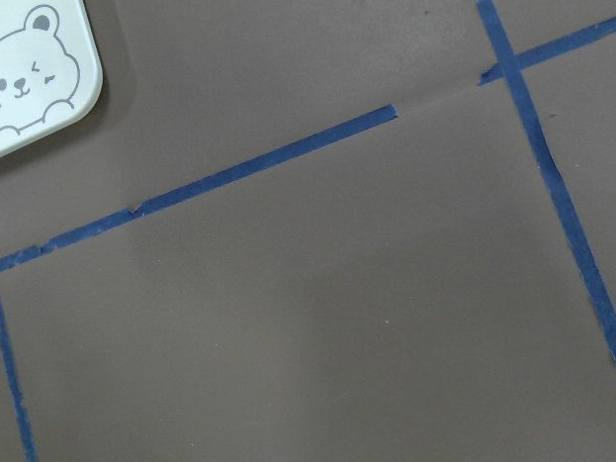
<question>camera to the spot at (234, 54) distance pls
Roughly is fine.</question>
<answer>32 centimeters</answer>
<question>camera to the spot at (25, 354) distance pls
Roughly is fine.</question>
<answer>34 centimeters</answer>
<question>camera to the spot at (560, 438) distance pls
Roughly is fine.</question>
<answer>26 centimeters</answer>
